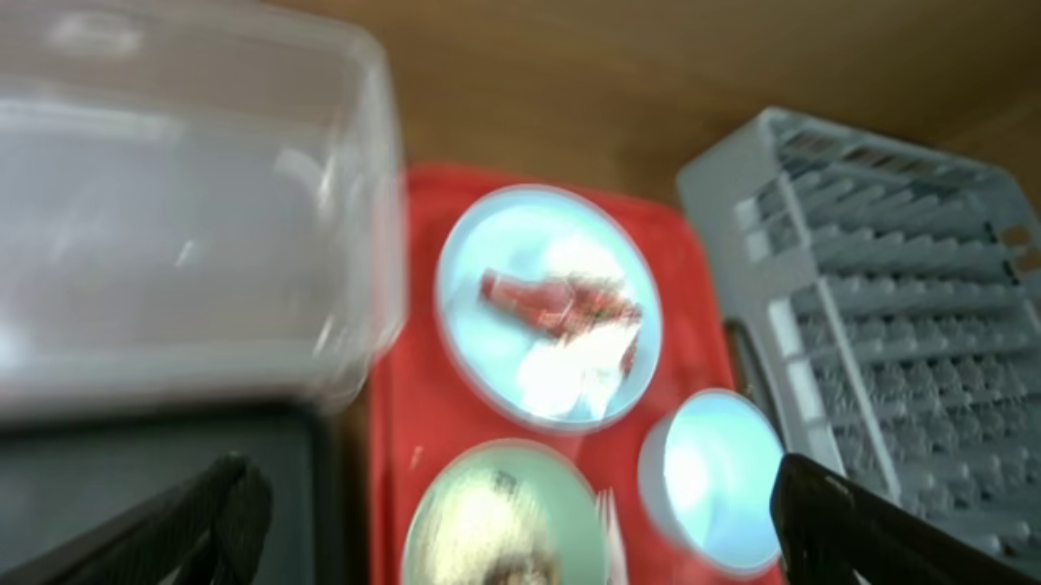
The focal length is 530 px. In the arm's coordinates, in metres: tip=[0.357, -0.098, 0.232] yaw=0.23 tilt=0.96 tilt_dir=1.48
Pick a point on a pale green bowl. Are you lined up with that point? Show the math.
Pale green bowl: pixel (522, 457)
Spot straight below the gripper: (348, 517)
Error right in the image ~ 0.098 m
Error up in the image ~ 0.037 m
Image right, in the arm's axes = (cos(yaw), sin(yaw)) = (cos(0.23), sin(0.23)) = (0.974, 0.228)
Image up, in the arm's axes = (-sin(yaw), cos(yaw)) = (-0.228, 0.974)
Move = error right * image right + error up * image up = 0.098 * (0.974, 0.228) + 0.037 * (-0.228, 0.974) = (0.087, 0.058) m
New position = tip + move = (0.357, -0.098) + (0.087, 0.058) = (0.444, -0.040) m
Distance to move = sqrt(0.087**2 + 0.058**2) = 0.105 m
Lined up (within 0.02 m)? 0.105 >= 0.02, so no
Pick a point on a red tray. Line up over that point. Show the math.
Red tray: pixel (431, 420)
Spot straight below the gripper: (348, 517)
Error right in the image ~ 0.047 m
Error up in the image ~ 0.059 m
Image right, in the arm's axes = (cos(yaw), sin(yaw)) = (cos(0.23), sin(0.23)) = (0.974, 0.228)
Image up, in the arm's axes = (-sin(yaw), cos(yaw)) = (-0.228, 0.974)
Move = error right * image right + error up * image up = 0.047 * (0.974, 0.228) + 0.059 * (-0.228, 0.974) = (0.032, 0.068) m
New position = tip + move = (0.357, -0.098) + (0.032, 0.068) = (0.389, -0.030) m
Distance to move = sqrt(0.032**2 + 0.068**2) = 0.075 m
Lined up before moving (within 0.02 m)? 0.075 >= 0.02, so no
